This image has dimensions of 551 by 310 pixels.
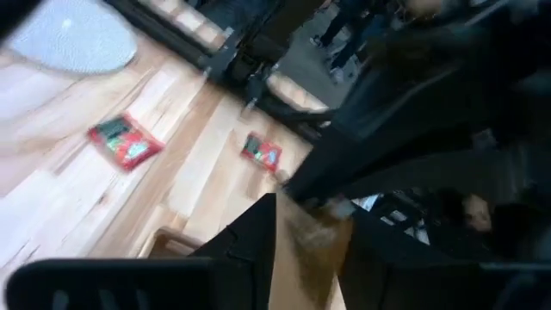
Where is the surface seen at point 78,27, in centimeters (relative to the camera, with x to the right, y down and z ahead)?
(-31.4, -20.7, 43.7)

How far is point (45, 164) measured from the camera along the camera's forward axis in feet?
1.027

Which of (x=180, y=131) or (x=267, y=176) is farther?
(x=267, y=176)

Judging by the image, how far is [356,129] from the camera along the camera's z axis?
10.5 cm

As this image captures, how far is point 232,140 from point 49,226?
28.7 cm

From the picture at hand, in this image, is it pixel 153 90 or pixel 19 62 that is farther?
pixel 153 90

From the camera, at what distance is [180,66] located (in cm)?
53.3

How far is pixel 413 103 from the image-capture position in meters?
0.095

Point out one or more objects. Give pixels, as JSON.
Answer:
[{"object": "sachet", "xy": [314, 245]}]

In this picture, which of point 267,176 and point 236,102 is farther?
point 236,102

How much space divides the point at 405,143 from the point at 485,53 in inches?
1.44

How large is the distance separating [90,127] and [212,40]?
37.0 centimetres

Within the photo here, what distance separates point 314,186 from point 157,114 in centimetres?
39.7

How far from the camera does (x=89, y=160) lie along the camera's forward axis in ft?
1.126

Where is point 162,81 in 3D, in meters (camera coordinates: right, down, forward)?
(-0.201, -0.133, 0.486)

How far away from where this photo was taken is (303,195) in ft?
0.361

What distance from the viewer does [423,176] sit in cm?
10.8

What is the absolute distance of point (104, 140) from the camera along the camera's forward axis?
366 millimetres
